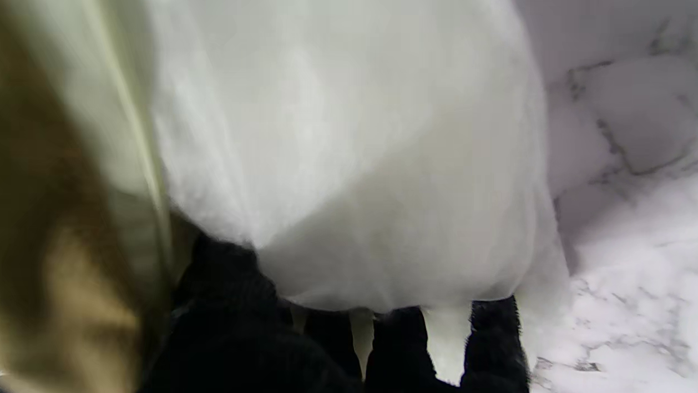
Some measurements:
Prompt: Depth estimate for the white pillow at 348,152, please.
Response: 0.090 m

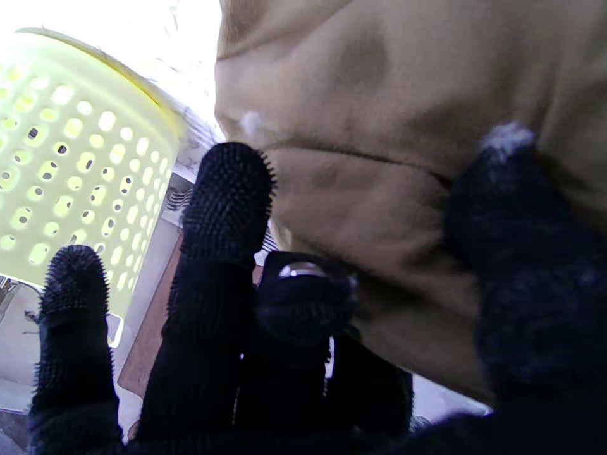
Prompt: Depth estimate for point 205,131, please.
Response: 0.308 m

